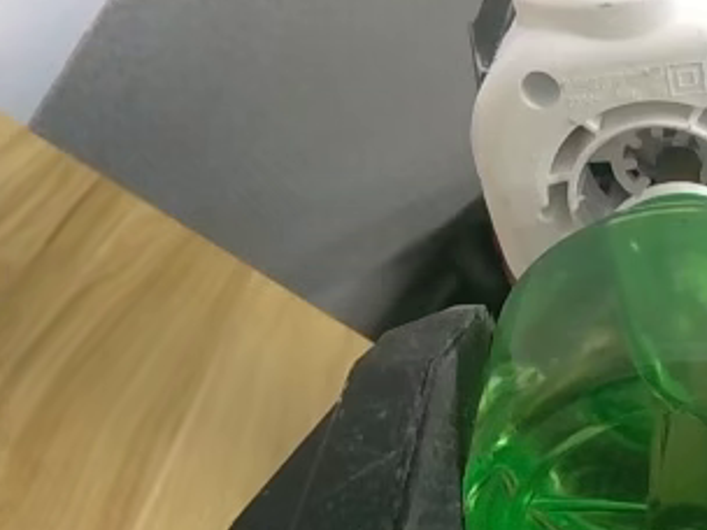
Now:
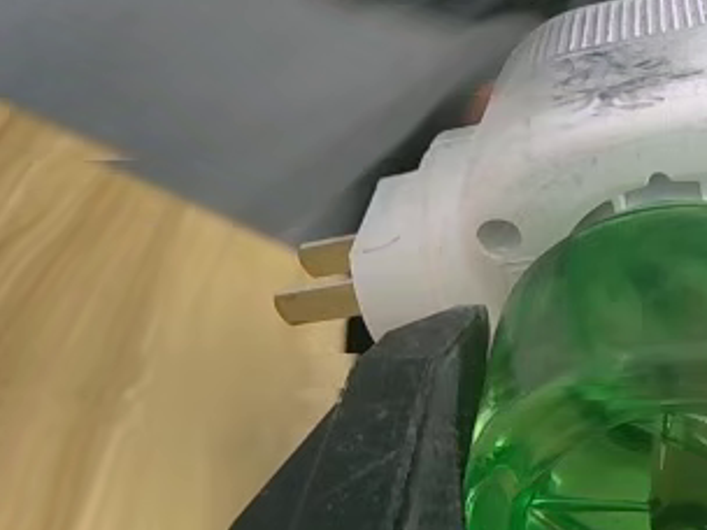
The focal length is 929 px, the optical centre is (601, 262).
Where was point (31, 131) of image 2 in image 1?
[127, 188]
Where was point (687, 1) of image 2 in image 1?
moved
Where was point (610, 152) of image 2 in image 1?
moved
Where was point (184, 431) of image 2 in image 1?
[228, 475]
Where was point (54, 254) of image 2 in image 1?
[133, 300]
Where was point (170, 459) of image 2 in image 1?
[213, 499]
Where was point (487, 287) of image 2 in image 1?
hidden
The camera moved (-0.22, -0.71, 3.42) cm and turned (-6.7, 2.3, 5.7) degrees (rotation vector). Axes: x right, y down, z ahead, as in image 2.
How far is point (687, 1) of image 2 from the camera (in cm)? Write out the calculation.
In image 1: it moved, so can't triangulate
Estimated depth ≈ 12.7 cm
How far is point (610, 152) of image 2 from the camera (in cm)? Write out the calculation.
In image 1: it moved, so can't triangulate
Estimated depth ≈ 10.4 cm
